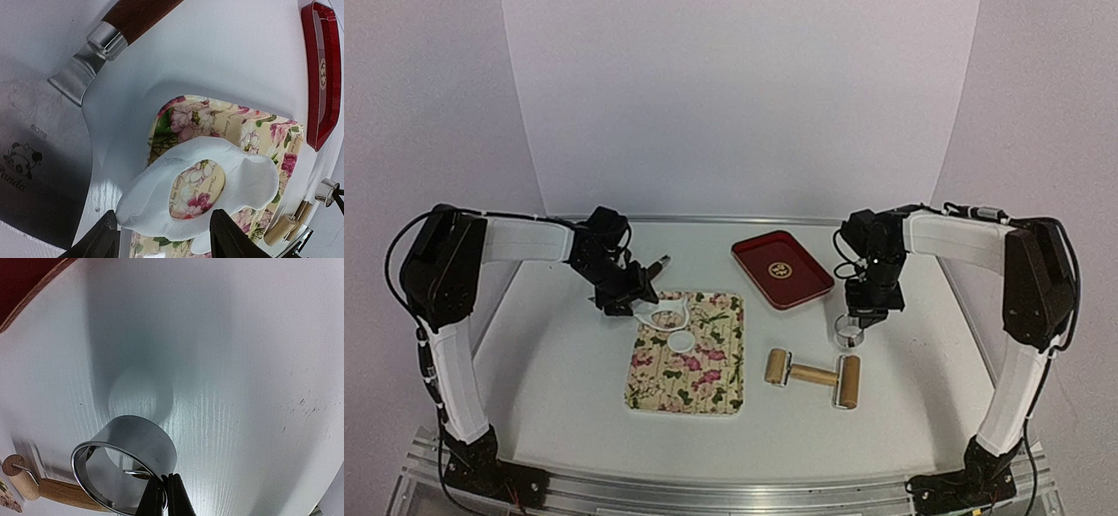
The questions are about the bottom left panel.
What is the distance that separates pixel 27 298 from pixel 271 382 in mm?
204

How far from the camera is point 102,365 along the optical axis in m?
0.13

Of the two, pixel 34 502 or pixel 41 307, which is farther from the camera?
pixel 34 502

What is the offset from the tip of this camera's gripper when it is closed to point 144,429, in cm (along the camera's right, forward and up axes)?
(-1.5, 1.0, 2.7)

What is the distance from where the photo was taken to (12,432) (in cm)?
15.3

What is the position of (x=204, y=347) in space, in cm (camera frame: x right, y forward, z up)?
(2.7, 13.1, 2.9)

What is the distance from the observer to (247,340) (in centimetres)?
13.0

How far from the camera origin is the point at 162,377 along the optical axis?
0.14m

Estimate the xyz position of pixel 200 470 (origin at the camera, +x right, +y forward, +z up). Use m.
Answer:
(0.032, 0.171, -0.083)

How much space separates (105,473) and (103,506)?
0.02 metres

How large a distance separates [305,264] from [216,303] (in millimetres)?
100

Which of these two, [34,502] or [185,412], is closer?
[185,412]

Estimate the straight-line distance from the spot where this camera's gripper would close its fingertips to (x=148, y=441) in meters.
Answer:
0.03

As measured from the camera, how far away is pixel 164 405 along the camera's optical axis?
14.6 cm

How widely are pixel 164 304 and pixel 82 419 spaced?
115 mm

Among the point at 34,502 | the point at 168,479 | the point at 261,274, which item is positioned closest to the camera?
the point at 168,479

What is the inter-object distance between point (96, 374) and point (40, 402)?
67 millimetres

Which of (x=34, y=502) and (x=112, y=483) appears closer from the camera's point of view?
(x=112, y=483)

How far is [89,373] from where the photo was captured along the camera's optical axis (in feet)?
0.44

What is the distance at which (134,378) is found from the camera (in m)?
0.14

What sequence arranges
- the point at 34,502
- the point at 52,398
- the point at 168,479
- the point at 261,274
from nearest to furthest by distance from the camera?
the point at 168,479 < the point at 261,274 < the point at 52,398 < the point at 34,502

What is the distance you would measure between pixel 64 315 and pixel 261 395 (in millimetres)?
173

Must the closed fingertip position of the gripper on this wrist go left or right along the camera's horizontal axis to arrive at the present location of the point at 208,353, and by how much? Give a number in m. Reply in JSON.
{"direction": "right", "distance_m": 0.028}

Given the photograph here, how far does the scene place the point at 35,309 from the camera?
0.377 feet

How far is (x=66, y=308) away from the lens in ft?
0.39

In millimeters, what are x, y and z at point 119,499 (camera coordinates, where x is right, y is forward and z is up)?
(-32, 104, -74)

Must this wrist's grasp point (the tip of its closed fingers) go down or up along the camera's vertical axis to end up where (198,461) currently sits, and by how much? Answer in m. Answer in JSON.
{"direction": "down", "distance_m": 0.021}
